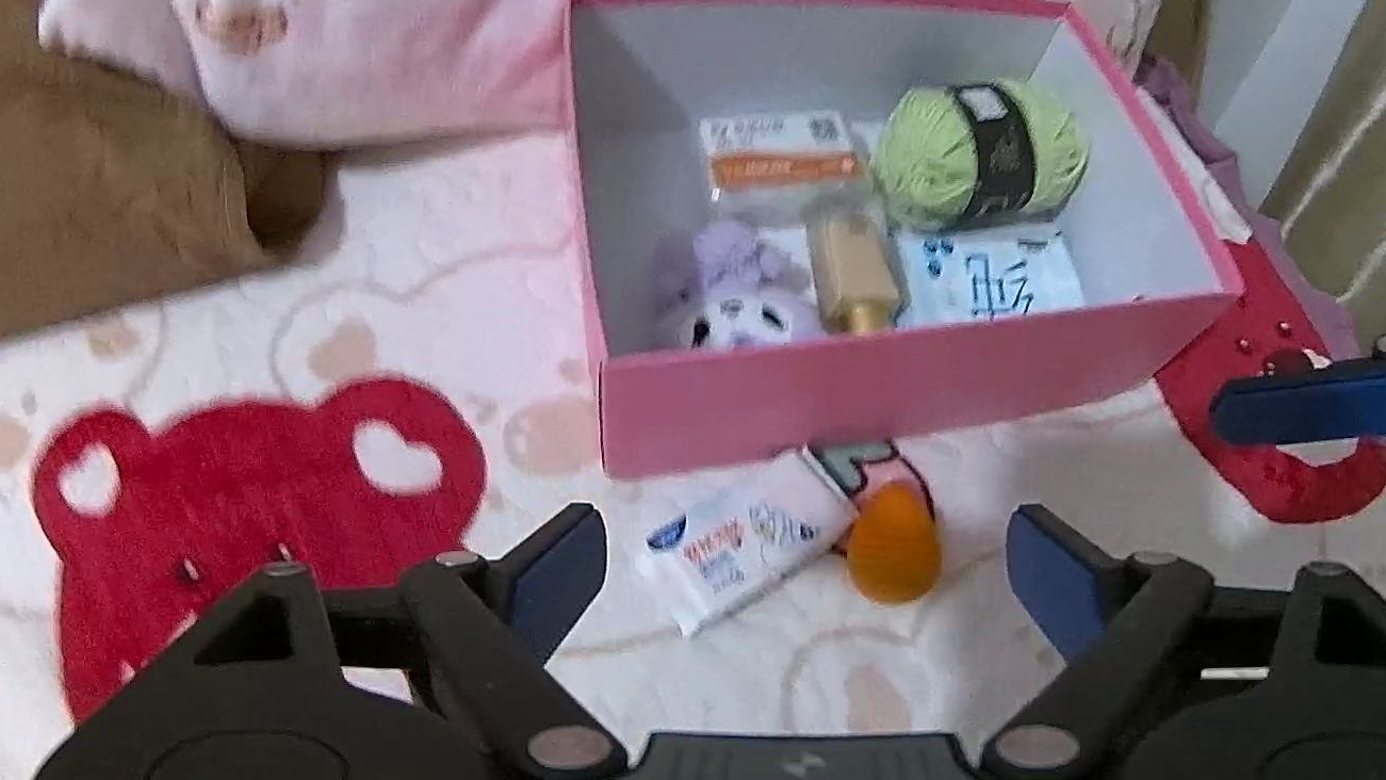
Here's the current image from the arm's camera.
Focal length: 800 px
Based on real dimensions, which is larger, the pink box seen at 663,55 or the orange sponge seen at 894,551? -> the pink box
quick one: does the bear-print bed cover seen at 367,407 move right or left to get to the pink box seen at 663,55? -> right
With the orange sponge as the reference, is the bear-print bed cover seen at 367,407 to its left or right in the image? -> left
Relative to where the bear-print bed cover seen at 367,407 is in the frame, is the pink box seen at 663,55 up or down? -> up
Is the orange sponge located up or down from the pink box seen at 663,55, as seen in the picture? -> down
